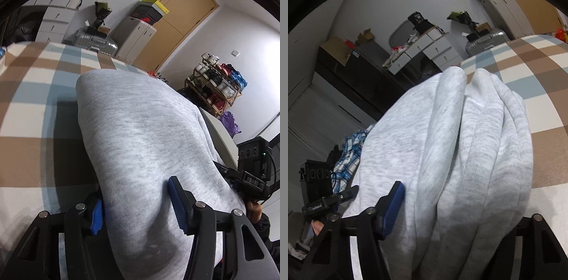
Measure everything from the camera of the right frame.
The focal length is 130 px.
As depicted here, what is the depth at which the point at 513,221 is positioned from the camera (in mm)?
53

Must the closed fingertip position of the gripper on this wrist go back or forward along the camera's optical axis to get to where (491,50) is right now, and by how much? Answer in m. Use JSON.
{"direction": "forward", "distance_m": 0.190}

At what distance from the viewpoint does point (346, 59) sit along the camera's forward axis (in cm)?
156.1

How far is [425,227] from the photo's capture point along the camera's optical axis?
86 millimetres

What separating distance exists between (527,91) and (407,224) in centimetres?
21.7

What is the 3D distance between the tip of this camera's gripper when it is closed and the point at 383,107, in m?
2.26

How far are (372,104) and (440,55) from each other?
1427 mm

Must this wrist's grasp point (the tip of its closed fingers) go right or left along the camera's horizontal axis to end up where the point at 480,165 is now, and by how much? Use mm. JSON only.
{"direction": "right", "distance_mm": 25}

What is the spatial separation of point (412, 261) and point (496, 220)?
82mm

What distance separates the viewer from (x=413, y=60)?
171.9 centimetres

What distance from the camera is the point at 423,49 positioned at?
1296mm

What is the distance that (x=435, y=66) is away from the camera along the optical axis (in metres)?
1.53

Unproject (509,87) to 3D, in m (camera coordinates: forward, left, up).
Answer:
(0.175, -0.129, 0.088)

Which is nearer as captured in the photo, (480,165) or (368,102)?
(480,165)

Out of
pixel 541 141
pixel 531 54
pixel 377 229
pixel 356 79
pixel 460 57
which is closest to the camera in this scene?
pixel 377 229

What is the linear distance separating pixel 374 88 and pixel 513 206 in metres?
2.17

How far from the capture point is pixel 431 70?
5.215 feet

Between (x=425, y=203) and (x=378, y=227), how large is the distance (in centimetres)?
3.8

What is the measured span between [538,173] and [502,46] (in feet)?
1.29

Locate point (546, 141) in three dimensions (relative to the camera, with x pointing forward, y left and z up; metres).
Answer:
(0.093, -0.117, 0.001)

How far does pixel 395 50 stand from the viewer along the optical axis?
1.46m

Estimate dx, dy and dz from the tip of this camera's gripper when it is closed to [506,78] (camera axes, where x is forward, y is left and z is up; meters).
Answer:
(0.064, -0.131, 0.158)

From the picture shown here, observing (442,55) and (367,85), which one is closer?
(442,55)

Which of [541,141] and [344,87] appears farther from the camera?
[344,87]

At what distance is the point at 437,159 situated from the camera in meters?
0.10

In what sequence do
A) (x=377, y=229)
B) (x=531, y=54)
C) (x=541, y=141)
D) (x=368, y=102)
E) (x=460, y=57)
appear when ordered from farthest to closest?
(x=368, y=102) > (x=460, y=57) > (x=531, y=54) > (x=541, y=141) > (x=377, y=229)

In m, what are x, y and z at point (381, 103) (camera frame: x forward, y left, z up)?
(2.094, 0.795, 0.620)
